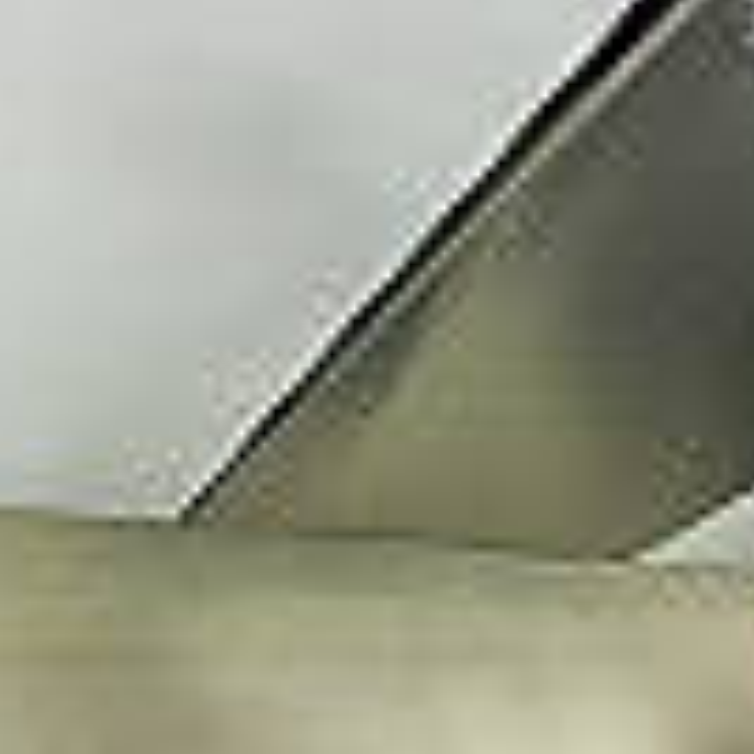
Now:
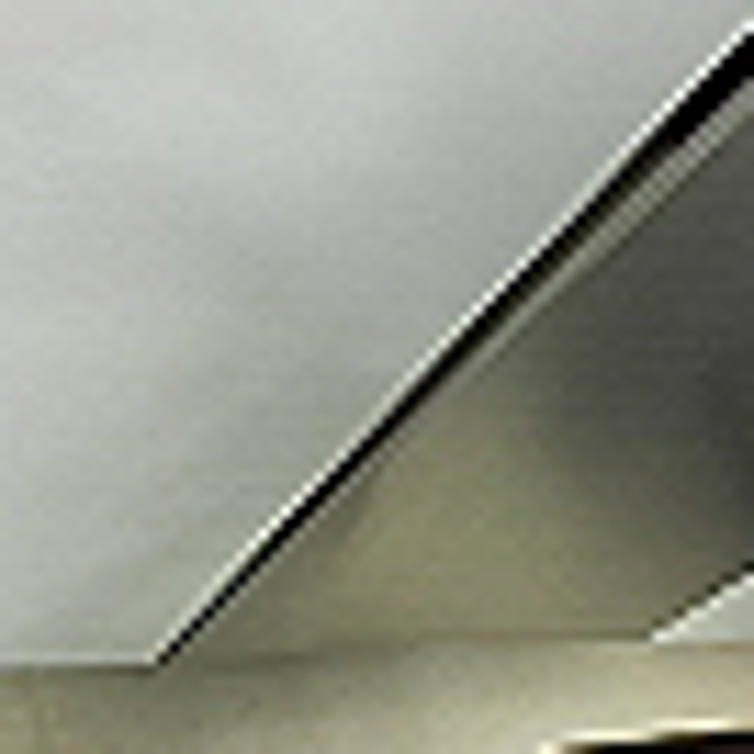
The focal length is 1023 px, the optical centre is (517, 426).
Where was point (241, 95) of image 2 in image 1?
[210, 27]
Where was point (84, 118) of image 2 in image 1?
[86, 40]
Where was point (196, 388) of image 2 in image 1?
[193, 272]
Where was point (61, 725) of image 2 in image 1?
[98, 570]
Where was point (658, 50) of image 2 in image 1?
[560, 4]
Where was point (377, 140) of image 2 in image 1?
[324, 69]
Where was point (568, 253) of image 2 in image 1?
[501, 175]
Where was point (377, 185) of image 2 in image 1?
[328, 107]
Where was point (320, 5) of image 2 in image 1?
out of view
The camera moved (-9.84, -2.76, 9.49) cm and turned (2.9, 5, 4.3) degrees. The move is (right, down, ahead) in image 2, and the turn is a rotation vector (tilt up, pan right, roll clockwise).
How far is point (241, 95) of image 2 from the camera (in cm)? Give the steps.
In image 1: (210, 27)
Lens distortion: small
With the camera's turn undone = (210, 27) rotated by (-2.9, -5, -4.3) degrees = (88, 102)
Shift in x = 88 − 241 = -153 px
Pixels from centre = 88 − 517 = -429 px
Depth = (focal length × move right − pixels from centre × move ahead) / shift = (1023 × (-9.84) − (-429) × 9.49) / (-153) = (-10066.32 − (-4071.21)) / (-153) = -5995.11 / (-153) = 39.2 cm
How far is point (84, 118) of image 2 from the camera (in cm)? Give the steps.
In image 1: (86, 40)
Lens distortion: small
With the camera's turn undone = (86, 40) rotated by (-2.9, -5, -4.3) degrees = (-42, 120)
Shift in x = -42 − 84 = -126 px
Pixels from centre = -42 − 517 = -559 px
Depth = (focal length × move right − pixels from centre × move ahead) / shift = (1023 × (-9.84) − (-559) × 9.49) / (-126) = (-10066.32 − (-5304.91)) / (-126) = -4761.41 / (-126) = 37.8 cm
